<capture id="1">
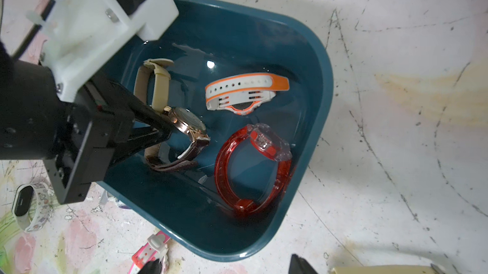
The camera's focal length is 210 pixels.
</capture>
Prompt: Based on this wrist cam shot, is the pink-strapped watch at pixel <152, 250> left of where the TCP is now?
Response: yes

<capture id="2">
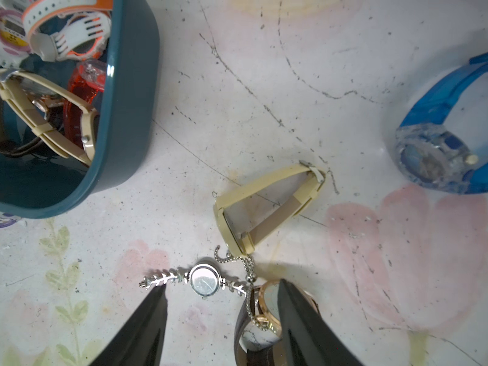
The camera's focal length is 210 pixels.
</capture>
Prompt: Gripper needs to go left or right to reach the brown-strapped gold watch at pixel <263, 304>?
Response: right

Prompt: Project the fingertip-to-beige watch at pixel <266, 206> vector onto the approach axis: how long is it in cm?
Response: 7.1

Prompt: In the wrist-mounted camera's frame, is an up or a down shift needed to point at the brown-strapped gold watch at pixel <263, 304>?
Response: down

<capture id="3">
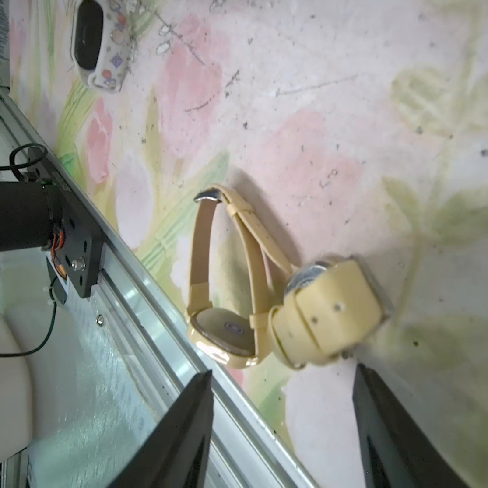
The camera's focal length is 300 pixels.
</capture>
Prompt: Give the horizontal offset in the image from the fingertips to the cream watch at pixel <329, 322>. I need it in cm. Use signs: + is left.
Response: -1.0

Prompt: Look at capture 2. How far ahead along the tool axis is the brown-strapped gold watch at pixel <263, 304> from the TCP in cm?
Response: 2.6

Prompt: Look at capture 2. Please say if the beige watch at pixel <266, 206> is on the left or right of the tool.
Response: right

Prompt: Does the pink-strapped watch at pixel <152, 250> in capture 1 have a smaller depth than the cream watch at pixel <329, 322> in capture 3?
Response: no

